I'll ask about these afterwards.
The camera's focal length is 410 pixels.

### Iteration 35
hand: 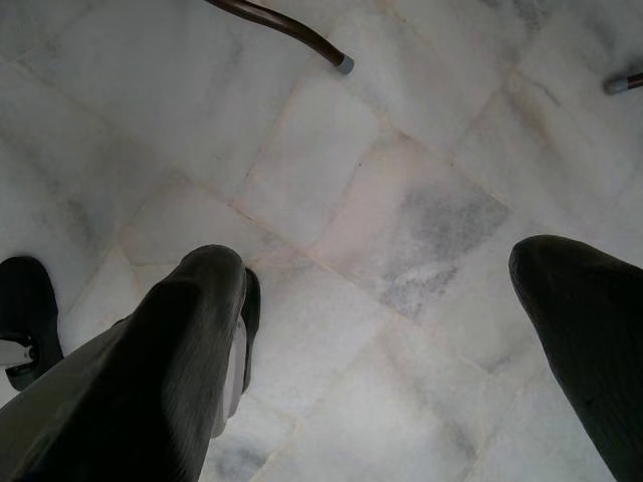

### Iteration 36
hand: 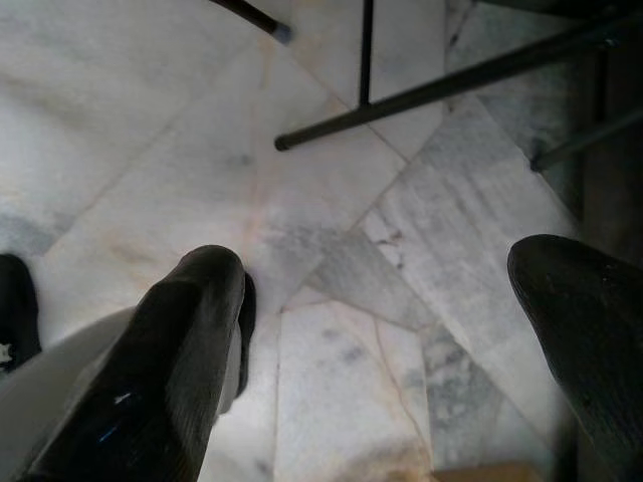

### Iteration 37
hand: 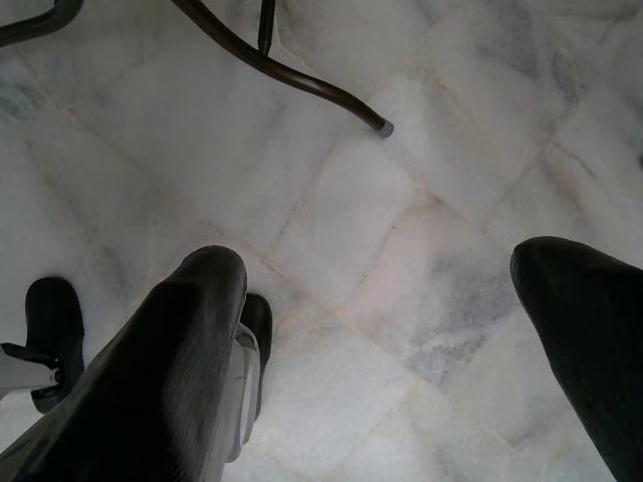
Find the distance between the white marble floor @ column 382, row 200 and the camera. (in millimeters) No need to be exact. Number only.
653

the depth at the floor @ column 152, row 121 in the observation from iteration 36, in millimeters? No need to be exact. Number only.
616

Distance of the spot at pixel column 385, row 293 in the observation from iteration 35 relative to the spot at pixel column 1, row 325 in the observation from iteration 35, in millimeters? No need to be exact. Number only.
546

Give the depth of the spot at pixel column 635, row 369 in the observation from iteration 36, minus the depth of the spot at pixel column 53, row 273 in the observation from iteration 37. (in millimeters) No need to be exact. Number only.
-540

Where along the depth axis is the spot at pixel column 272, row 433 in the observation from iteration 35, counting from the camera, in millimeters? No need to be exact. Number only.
632

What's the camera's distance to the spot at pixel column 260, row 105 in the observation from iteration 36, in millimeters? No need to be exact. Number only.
633

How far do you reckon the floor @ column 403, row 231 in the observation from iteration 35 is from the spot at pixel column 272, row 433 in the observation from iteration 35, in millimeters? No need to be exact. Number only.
378

